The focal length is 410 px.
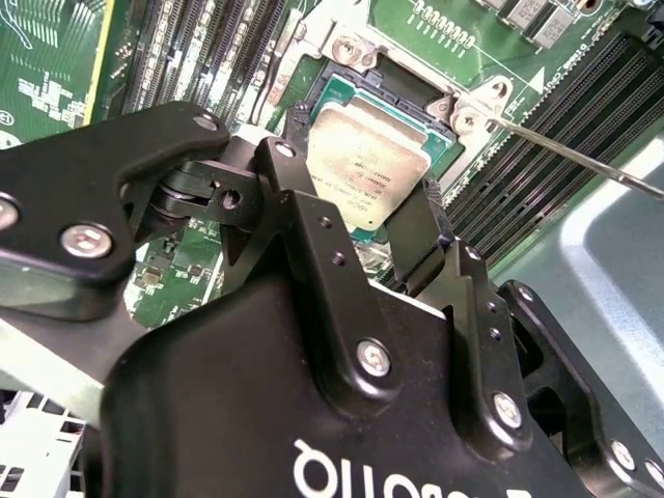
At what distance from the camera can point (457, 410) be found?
7.5 centimetres

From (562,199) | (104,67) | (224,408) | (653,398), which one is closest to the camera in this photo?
(224,408)

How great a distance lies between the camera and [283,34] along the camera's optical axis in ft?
0.40

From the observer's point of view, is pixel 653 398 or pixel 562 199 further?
pixel 562 199

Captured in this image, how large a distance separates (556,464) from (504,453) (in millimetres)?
18

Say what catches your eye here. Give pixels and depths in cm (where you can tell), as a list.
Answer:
- cpu [365,156]: 14.1 cm
- thin locking lever [581,158]

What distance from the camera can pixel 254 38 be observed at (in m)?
0.12

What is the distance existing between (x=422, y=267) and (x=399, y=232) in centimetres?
2.3

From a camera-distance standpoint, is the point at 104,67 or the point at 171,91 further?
the point at 171,91

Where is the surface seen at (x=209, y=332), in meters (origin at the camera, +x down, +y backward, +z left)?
(0.014, -0.065, 0.019)

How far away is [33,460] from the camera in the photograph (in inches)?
8.22

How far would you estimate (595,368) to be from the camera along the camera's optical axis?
0.454 feet

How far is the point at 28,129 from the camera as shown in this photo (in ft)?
0.45

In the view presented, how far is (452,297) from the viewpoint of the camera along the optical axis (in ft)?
0.35

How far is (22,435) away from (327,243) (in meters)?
0.23

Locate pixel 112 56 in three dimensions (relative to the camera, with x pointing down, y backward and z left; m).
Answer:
(-0.048, -0.102, 0.054)

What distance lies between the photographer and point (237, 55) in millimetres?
123

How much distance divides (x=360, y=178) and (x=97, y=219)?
98 mm
